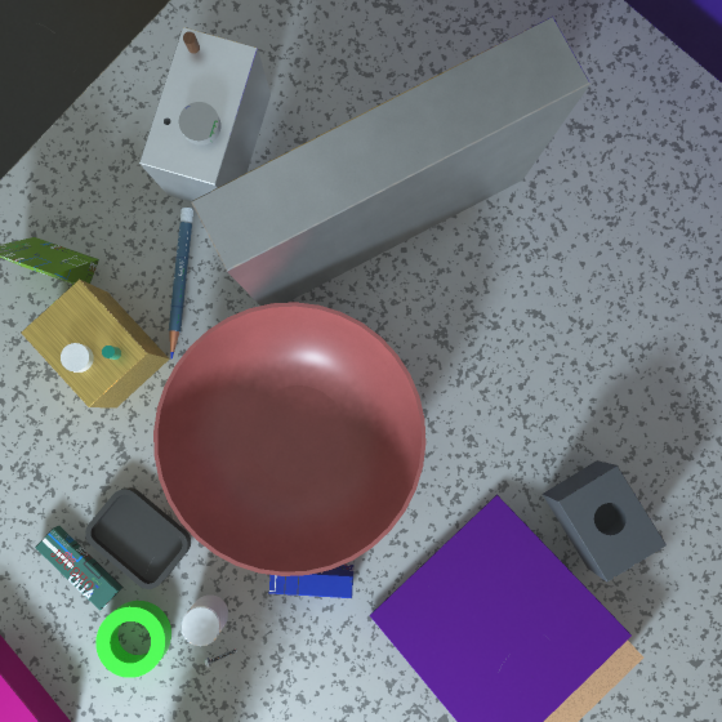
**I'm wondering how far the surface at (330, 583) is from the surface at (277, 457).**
about 10.8 cm

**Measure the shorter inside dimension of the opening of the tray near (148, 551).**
about 4.5 cm

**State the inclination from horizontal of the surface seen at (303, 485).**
about 9°

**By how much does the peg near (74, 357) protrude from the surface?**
about 0.9 cm

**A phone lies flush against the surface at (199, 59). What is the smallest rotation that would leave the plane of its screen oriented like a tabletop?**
about 1°

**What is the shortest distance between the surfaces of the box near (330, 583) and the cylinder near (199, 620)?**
about 4.3 cm

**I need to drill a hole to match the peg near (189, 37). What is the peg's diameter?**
about 0.9 cm

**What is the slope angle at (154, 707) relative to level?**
about 0°

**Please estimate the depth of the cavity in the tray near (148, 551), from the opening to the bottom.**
about 0.8 cm

